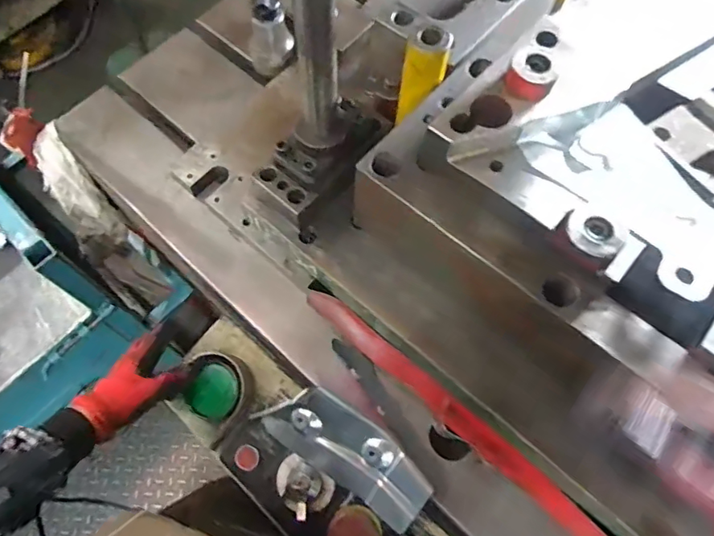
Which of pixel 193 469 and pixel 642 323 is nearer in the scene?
pixel 642 323

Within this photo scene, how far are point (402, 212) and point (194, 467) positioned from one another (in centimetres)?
105.6

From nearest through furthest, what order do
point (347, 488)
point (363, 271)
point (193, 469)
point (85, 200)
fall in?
point (363, 271) → point (347, 488) → point (85, 200) → point (193, 469)

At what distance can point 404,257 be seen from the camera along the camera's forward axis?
50.3cm

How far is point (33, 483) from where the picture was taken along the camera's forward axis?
39.2cm

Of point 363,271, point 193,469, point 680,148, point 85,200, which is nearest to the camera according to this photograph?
point 363,271

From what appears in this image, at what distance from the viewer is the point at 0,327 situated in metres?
1.12

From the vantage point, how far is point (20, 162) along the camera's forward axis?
1.20m

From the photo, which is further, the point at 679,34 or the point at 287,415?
the point at 679,34

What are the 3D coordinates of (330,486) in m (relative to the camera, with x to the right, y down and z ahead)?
(-0.032, 0.256, 0.587)

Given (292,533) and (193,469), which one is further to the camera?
(193,469)

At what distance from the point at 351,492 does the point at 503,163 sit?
401 millimetres

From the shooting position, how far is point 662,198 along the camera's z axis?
0.43 m

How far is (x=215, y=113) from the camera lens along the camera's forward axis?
0.95 meters

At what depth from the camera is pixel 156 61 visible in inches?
32.16

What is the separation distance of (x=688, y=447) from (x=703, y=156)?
1.700ft

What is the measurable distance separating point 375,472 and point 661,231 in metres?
0.38

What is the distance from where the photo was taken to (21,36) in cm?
218.8

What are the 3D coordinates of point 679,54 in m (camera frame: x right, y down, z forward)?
(0.395, -0.263, 0.652)

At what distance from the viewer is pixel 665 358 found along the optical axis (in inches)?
15.32

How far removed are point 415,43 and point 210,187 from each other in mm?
367

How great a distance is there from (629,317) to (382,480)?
31.7cm

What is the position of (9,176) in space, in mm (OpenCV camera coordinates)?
(-887, -233, 1210)
